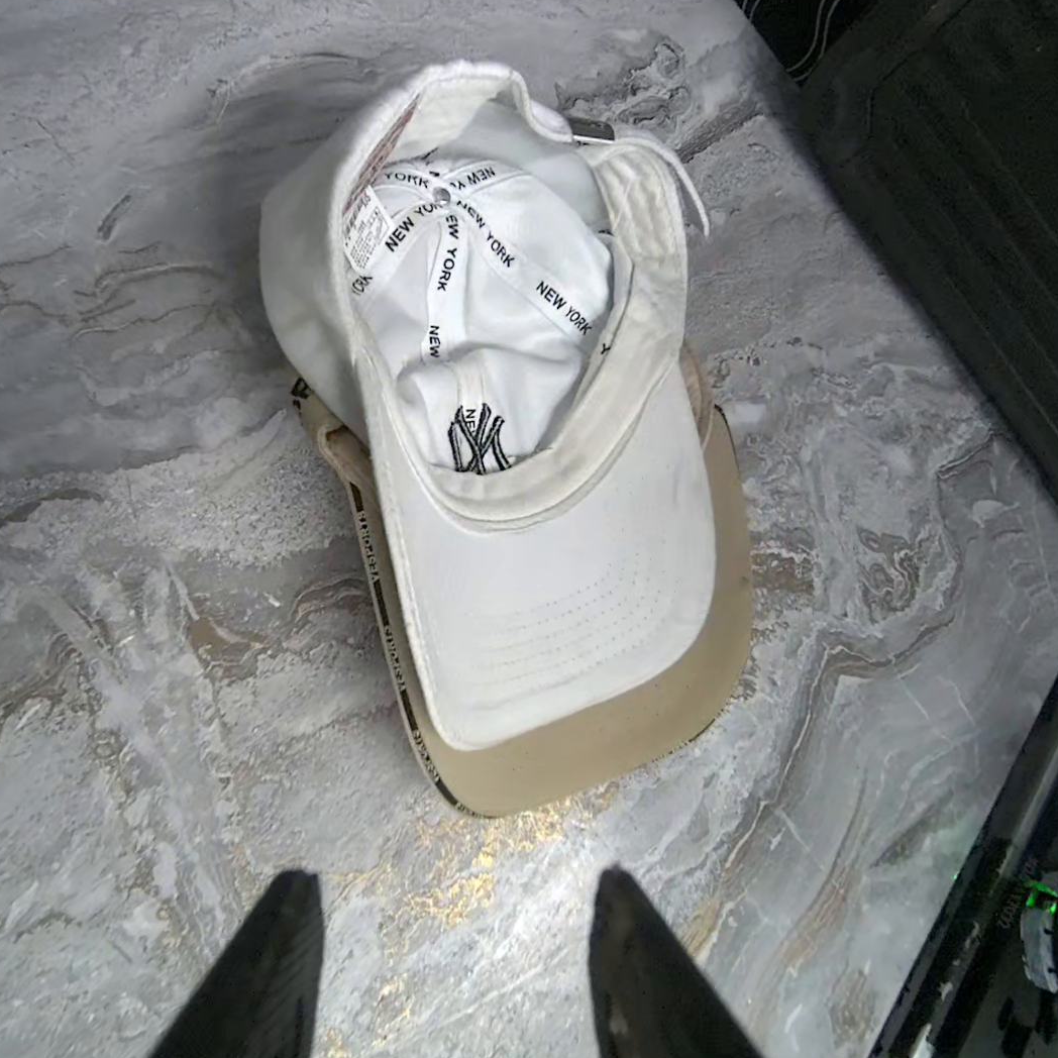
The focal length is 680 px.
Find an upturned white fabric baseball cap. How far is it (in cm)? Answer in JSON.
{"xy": [551, 583], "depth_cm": 28.6}
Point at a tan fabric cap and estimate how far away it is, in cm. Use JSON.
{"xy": [606, 762], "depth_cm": 28.4}
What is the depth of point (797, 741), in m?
0.34
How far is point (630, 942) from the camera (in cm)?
7.9
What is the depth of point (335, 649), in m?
0.28
